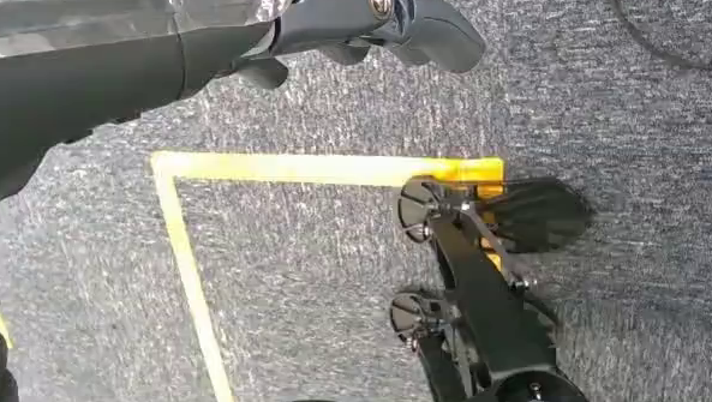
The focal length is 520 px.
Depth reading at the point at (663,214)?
roughly 51.4cm
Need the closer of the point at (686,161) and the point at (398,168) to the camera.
the point at (686,161)
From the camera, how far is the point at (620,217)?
roughly 53.0cm
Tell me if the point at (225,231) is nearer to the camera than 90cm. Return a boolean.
true
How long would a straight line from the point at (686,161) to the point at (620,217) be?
roughly 8.2cm
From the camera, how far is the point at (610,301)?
roughly 57.4cm
